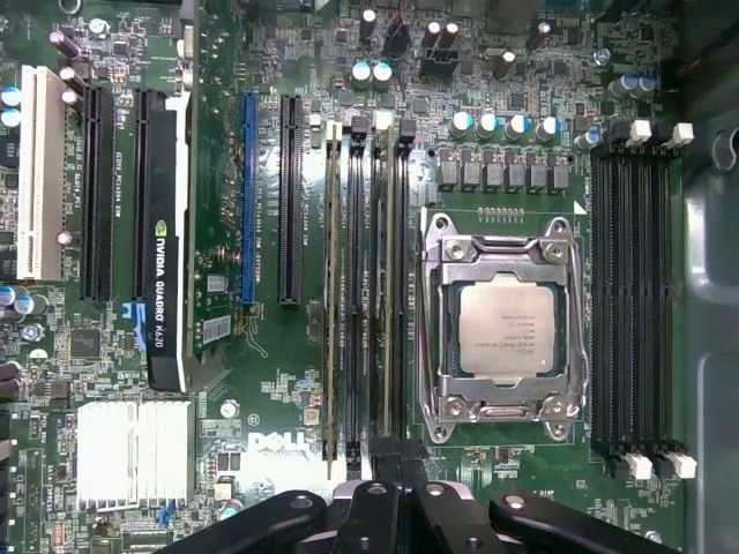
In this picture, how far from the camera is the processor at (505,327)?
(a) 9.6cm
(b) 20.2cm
(b) 20.2cm
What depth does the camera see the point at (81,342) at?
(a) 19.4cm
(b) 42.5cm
(a) 19.4cm
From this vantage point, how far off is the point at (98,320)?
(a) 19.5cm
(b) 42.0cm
(a) 19.5cm
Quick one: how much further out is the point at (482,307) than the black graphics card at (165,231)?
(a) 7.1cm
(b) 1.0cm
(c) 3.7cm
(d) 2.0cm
(a) 7.1cm
